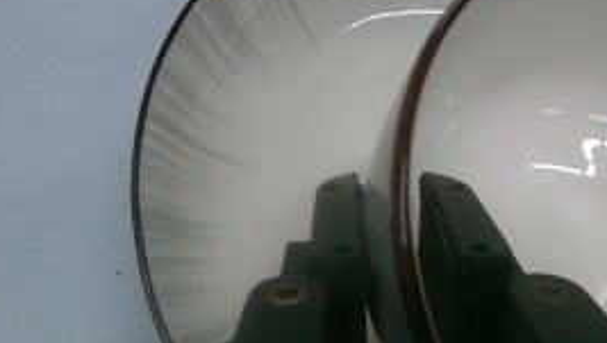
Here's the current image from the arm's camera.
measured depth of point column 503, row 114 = 111 mm
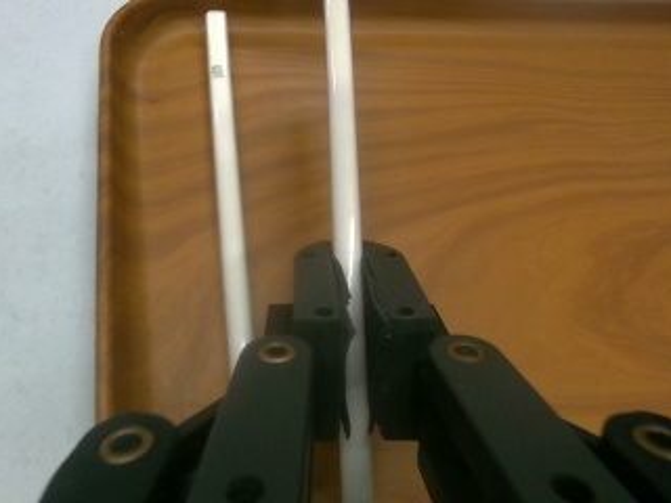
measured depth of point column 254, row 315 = 115 mm
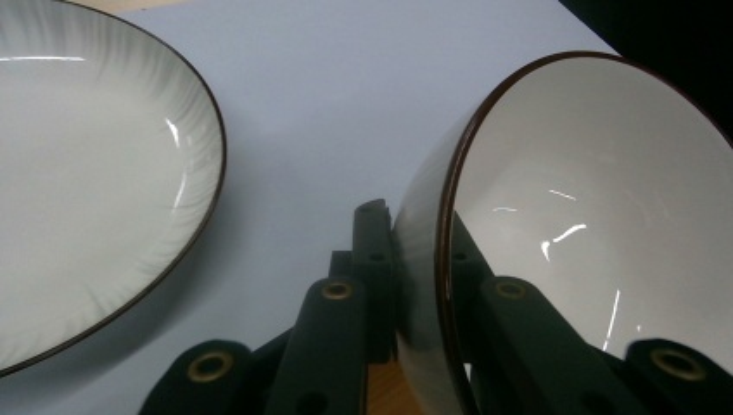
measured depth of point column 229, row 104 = 218 mm
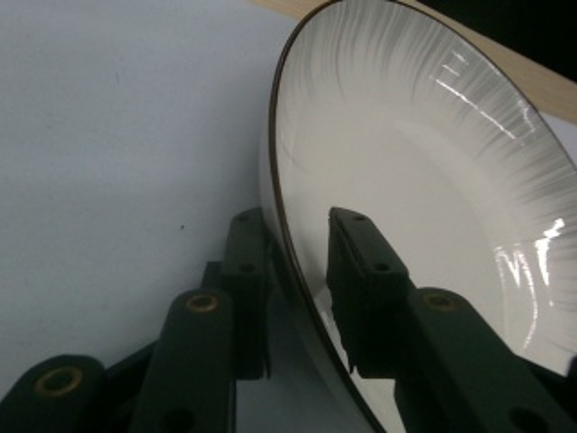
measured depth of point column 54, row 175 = 87 mm
